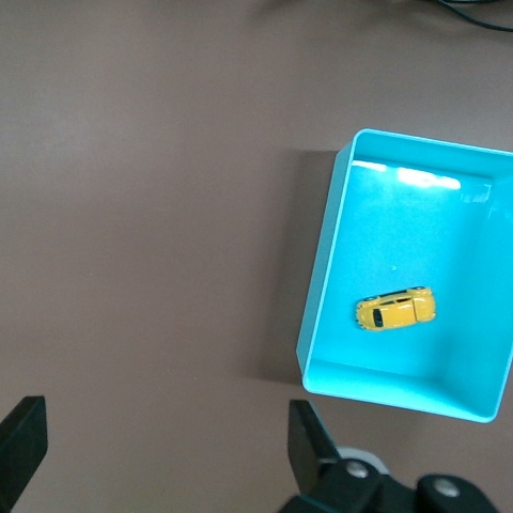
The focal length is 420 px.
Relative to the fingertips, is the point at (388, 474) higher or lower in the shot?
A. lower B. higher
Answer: A.
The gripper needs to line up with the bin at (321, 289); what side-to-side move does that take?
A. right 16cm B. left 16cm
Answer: A.
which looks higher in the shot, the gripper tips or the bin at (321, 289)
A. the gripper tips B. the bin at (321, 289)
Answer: B.
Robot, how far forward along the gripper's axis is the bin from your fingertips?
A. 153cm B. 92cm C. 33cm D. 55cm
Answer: C.
